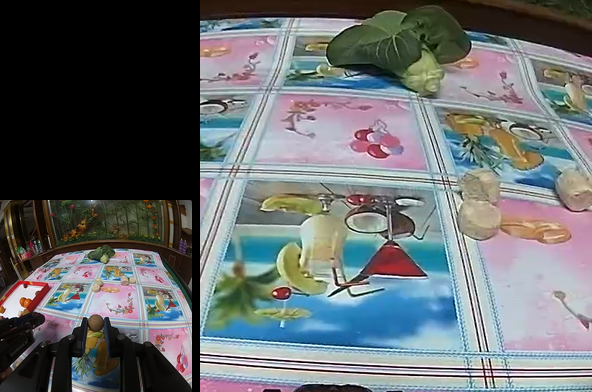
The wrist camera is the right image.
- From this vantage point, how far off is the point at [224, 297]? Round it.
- roughly 8 in
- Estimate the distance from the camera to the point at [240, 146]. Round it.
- roughly 13 in
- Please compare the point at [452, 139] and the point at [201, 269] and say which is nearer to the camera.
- the point at [201, 269]
